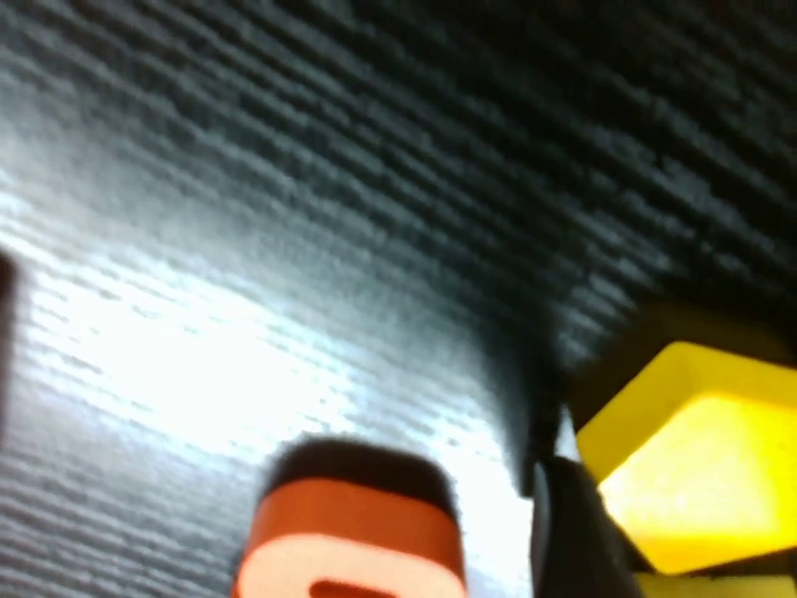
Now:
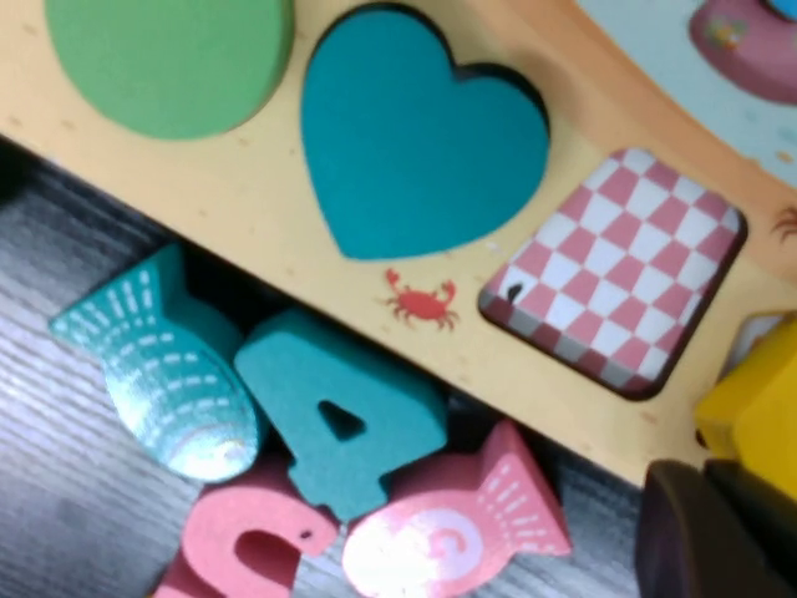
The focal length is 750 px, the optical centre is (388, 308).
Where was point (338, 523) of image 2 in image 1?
out of view
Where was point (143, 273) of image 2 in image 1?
out of view
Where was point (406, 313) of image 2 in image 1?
out of view
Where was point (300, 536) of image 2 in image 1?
out of view
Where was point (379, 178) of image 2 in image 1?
out of view
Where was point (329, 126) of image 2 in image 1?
out of view
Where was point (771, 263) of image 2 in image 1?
out of view
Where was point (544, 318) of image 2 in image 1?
out of view
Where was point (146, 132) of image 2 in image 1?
out of view
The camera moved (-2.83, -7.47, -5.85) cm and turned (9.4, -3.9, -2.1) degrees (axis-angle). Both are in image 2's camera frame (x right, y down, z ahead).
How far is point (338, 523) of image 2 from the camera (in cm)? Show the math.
In image 1: out of view, so can't triangulate
Depth ≈ 13.5 cm
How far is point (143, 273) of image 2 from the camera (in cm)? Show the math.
In image 1: out of view, so can't triangulate
Depth ≈ 12.0 cm
